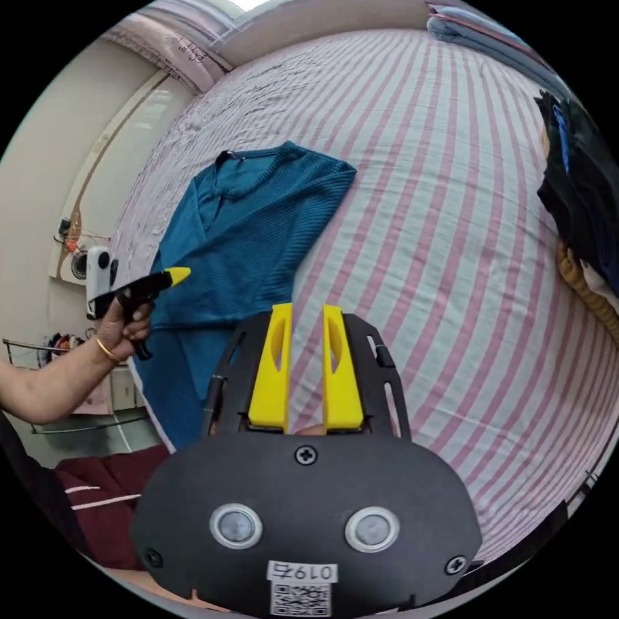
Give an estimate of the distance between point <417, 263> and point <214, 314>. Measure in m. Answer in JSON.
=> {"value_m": 0.291}
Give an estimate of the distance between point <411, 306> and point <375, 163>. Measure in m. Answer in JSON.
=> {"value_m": 0.194}
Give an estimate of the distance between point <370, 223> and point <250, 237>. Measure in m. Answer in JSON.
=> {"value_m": 0.177}
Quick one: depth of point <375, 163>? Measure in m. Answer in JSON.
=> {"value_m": 0.201}
